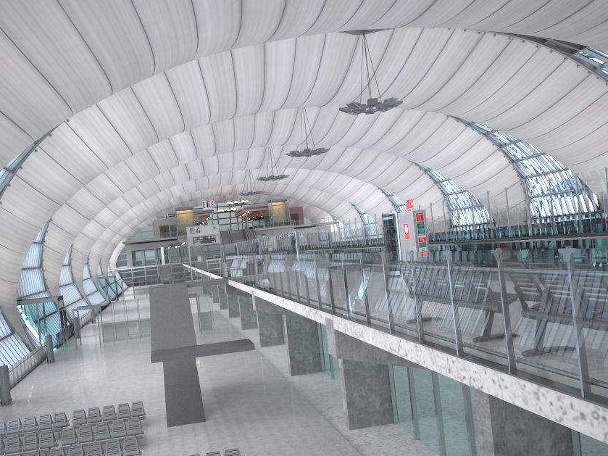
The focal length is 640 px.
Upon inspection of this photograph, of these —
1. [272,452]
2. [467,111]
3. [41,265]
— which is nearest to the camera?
[272,452]

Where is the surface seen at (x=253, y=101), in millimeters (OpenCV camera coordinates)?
(-3635, -9011, 45889)

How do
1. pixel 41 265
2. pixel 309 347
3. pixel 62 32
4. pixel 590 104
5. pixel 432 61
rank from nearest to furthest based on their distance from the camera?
1. pixel 62 32
2. pixel 309 347
3. pixel 432 61
4. pixel 590 104
5. pixel 41 265

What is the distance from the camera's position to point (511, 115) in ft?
167

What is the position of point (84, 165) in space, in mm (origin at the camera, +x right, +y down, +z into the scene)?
(-14737, -4183, 42644)

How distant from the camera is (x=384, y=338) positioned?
8615mm

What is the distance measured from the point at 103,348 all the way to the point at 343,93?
2595cm

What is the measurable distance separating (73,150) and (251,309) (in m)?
18.7

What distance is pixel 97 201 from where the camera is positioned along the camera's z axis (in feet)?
199

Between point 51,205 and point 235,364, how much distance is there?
1815cm

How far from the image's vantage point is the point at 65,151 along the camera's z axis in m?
40.5

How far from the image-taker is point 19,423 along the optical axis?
76.9 feet

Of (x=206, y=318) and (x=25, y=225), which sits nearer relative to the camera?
(x=25, y=225)

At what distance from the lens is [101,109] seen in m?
39.4

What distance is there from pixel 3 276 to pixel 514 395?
42.8m

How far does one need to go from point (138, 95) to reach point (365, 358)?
3273cm

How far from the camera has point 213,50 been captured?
3051cm

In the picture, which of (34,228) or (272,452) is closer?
(272,452)

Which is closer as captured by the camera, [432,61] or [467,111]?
[432,61]

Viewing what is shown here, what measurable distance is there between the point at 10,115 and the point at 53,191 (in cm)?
1856

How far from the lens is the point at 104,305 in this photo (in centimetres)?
5053

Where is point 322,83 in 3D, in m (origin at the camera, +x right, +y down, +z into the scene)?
(1.27, -10.24, 45.56)

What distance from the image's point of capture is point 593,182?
13.8m
